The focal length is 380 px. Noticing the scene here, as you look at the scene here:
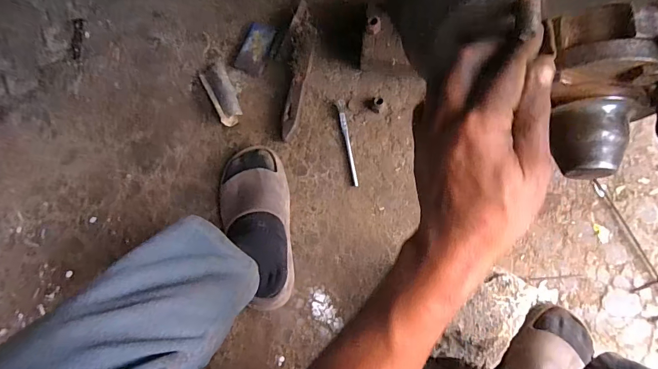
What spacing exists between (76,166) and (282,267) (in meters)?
0.471

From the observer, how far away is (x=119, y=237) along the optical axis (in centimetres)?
73.1

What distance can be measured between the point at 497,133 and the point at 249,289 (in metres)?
0.375

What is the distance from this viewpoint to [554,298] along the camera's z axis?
2.004 ft

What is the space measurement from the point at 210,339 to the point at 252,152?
39.4 centimetres

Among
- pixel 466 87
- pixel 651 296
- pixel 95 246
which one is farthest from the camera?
pixel 95 246

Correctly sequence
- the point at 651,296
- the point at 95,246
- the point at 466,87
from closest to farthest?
the point at 466,87, the point at 651,296, the point at 95,246

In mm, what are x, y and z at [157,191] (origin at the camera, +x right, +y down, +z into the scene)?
(-327, 15, 741)

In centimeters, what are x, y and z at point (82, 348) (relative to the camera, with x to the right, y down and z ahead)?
(-16.6, 11.1, 26.0)

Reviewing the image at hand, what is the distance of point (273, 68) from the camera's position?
746 millimetres

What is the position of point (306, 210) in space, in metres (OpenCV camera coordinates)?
(-0.040, 0.048, 0.703)

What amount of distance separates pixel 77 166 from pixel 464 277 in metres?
0.791

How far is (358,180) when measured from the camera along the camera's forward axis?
697 mm

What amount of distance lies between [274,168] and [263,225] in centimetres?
12.0

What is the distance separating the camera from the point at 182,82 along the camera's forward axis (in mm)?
763

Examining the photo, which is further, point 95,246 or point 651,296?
point 95,246

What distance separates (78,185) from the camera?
76.0cm

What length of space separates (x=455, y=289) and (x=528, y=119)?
113 millimetres

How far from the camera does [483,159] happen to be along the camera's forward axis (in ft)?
0.698

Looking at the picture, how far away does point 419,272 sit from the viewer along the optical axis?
0.246 metres

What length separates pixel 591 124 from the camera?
24.5cm

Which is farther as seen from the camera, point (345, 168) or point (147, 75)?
point (147, 75)
